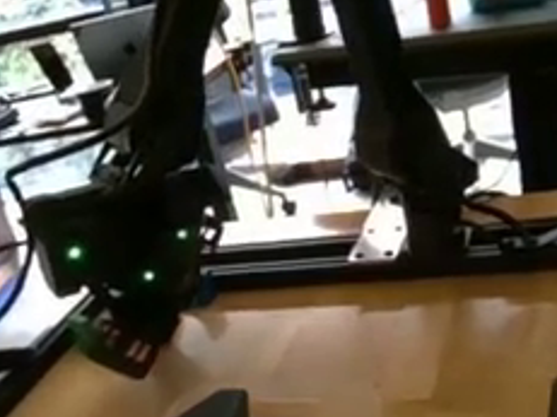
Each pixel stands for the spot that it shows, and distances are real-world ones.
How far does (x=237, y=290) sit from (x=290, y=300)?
75mm

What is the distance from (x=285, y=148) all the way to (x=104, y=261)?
9.833 ft

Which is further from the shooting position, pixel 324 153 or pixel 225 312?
pixel 324 153

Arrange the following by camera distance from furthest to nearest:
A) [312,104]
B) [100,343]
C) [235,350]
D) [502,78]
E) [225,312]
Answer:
[312,104] → [502,78] → [225,312] → [235,350] → [100,343]

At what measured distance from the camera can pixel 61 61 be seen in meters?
2.612

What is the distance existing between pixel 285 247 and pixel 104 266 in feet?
1.009

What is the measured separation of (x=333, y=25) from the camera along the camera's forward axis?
1203 millimetres

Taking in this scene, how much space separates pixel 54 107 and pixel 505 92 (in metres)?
1.653

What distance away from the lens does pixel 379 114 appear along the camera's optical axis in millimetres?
688

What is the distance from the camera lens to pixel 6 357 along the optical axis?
747mm

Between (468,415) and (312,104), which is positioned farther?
(312,104)

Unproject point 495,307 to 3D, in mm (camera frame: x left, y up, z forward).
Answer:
(-190, -87, 671)

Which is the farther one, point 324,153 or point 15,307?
point 324,153

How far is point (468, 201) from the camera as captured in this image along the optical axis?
756 millimetres

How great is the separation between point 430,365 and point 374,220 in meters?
0.256

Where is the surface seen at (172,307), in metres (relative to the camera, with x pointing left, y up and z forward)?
(0.090, -0.085, 0.666)

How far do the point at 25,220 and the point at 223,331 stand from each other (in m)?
0.244

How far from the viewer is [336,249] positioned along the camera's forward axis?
834mm

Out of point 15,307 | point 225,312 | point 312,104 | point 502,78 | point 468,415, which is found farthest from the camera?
point 15,307

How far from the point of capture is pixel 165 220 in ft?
1.971

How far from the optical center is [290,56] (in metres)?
1.174

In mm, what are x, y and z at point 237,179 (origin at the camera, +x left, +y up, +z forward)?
(157, 107, 3066)

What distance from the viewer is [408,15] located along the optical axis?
115.8 centimetres
